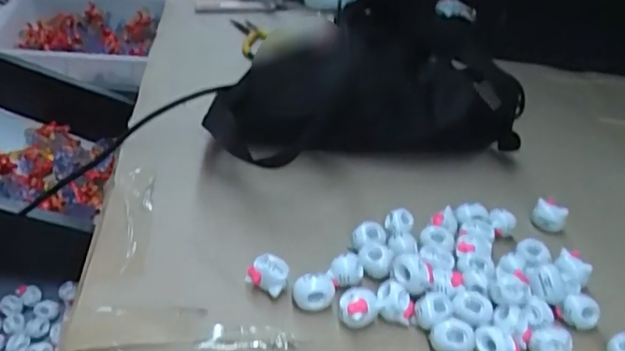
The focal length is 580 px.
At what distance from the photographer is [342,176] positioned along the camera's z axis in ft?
1.590

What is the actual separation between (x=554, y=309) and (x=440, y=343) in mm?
95

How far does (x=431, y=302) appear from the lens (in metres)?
0.358

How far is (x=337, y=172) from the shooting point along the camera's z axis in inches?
19.19

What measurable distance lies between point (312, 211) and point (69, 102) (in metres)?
0.497

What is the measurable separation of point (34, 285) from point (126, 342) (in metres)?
0.373

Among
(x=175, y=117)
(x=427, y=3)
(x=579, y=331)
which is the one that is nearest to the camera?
(x=579, y=331)

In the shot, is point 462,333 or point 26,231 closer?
point 462,333

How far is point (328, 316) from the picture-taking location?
0.357 metres

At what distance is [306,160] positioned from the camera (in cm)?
49.0

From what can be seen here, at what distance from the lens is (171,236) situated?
1.326ft

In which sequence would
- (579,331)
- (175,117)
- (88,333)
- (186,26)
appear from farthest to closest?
(186,26)
(175,117)
(579,331)
(88,333)

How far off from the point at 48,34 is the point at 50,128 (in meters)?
0.357

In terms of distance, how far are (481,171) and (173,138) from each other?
288mm

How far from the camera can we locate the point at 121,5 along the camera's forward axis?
121.2 centimetres

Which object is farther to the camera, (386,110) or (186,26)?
(186,26)

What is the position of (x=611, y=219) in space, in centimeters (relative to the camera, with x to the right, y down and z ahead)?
(29.4, 4.3, 56.6)

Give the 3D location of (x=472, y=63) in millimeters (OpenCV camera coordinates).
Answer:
(149, -104, 536)

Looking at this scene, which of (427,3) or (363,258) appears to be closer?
(363,258)

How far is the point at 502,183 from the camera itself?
553 mm

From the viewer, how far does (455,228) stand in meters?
0.432

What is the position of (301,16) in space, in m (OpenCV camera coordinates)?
(-0.017, -0.234, 0.846)
